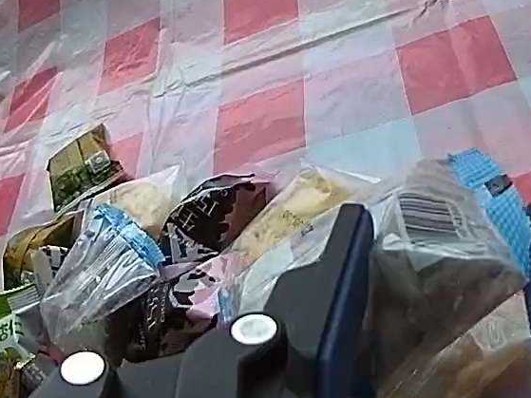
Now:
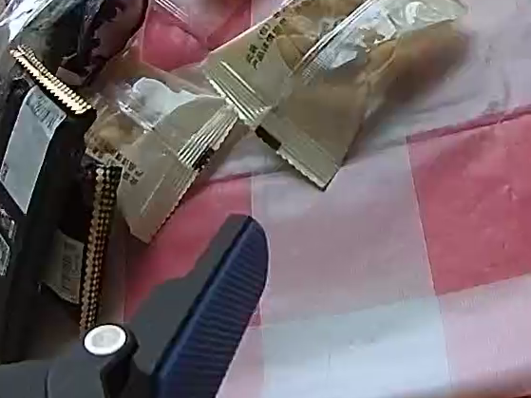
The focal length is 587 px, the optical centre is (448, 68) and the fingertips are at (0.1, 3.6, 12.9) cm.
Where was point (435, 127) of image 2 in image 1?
out of view
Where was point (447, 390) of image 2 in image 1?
out of view
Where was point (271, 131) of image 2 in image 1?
out of view
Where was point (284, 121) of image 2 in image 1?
out of view
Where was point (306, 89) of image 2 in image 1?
out of view
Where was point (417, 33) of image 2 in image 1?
[503, 354]
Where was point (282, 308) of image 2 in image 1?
out of view
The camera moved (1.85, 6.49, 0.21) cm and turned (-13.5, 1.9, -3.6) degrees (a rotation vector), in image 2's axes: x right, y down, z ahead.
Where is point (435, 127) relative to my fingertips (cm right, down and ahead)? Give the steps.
Same point in image 1: out of view, so can't triangulate
Depth ≈ 19.5 cm
Right of the camera = (x - centre x) * depth / focal length = (435 - 448) * 19.5 / 587 = -0.4 cm
Down from the camera = (y - centre y) * depth / focal length = (127 - 68) * 19.5 / 587 = 2.0 cm
From the fingertips = (right, down, depth) - fingertips = (-0.4, 2.0, 19.5) - (0.1, 3.6, 12.9) = (-0.5, -1.6, 6.6) cm
Between the fingers? no
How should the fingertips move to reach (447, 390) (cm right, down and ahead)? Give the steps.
Same point in image 1: out of view, so can't triangulate
Depth ≈ 14.4 cm
Right of the camera ≈ 0.0 cm
Down from the camera ≈ 8.9 cm
From the fingertips = (right, down, depth) - fingertips = (0.0, 8.9, 14.4) - (0.1, 3.6, 12.9) = (-0.1, 5.3, 1.5) cm
Between the fingers? no
